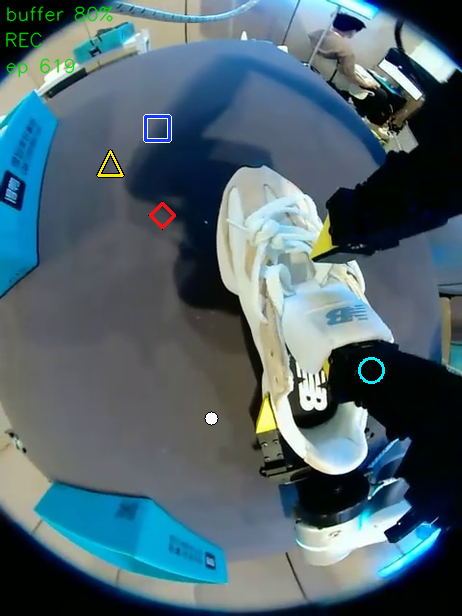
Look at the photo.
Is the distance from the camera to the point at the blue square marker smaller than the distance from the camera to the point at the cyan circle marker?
Nope
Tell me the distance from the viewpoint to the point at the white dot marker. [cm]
20.3 centimetres
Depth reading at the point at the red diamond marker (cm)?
20.4 centimetres
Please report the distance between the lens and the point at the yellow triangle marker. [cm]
19.6 centimetres
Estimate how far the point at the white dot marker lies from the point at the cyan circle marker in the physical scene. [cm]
19.7 centimetres
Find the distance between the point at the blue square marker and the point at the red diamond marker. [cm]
15.8 centimetres
